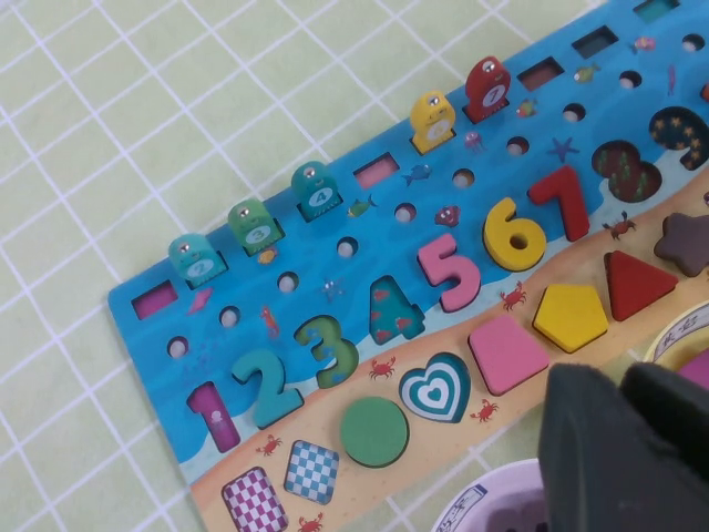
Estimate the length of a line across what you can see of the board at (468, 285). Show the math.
Physical size ≈ 18.0 cm
Edge pixels: (380, 134), (537, 403)
Apparent size = sqrt((537 - 380)^2 + (403 - 134)^2) = 311 px
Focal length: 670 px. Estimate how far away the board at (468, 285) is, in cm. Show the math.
Depth = focal length * physical size / apparent size = 670 * 18.0 / 311 = 38.8 cm
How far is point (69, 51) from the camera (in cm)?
47.3
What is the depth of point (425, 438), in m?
0.34
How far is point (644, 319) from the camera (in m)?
0.34
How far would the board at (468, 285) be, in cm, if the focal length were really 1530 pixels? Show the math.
Depth = focal length * physical size / apparent size = 1530 * 18.0 / 311 = 88.6 cm
